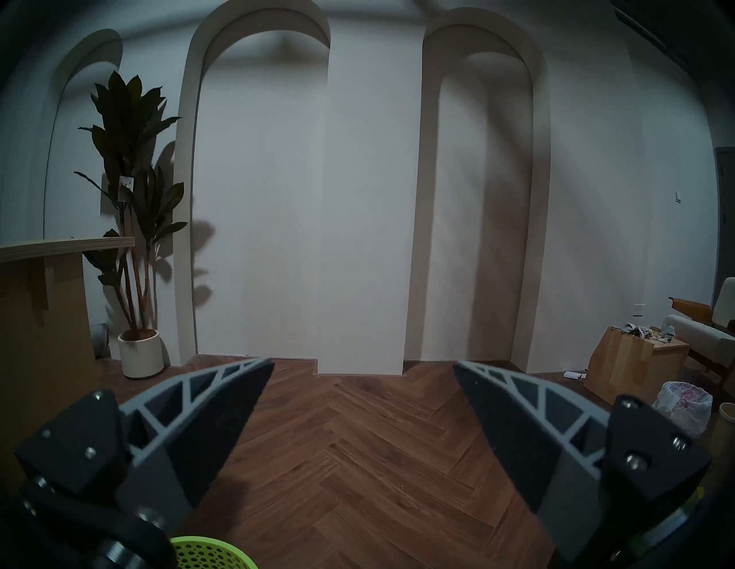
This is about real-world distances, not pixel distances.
Please give distance of the spot at pixel x=400, y=321 from the spot at pixel x=115, y=166.
5.4 ft
depth of the spot at pixel x=115, y=166 relative to the spot at pixel x=544, y=403, how much more
3.4 ft
Need depth of the spot at pixel x=593, y=279 from the camera.
5.3 ft
